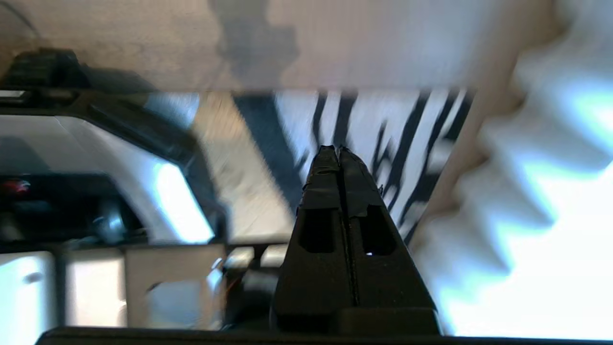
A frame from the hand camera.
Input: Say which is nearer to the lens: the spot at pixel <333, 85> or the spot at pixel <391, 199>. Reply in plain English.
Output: Between the spot at pixel <333, 85> and the spot at pixel <391, 199>, the one that comes first in depth is the spot at pixel <333, 85>.
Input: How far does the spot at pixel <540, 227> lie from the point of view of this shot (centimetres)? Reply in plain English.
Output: From the viewpoint of this photo, the spot at pixel <540, 227> is 73.3 cm away.
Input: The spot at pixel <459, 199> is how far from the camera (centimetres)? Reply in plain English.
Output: Relative to the camera, the spot at pixel <459, 199> sits at a depth of 97.0 cm.
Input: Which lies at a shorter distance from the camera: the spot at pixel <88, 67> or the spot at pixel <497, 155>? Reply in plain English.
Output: Of the spot at pixel <497, 155> and the spot at pixel <88, 67>, the one nearer the lens is the spot at pixel <88, 67>.
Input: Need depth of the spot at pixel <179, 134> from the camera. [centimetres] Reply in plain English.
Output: From the viewpoint of this photo, the spot at pixel <179, 134> is 64.7 cm away.
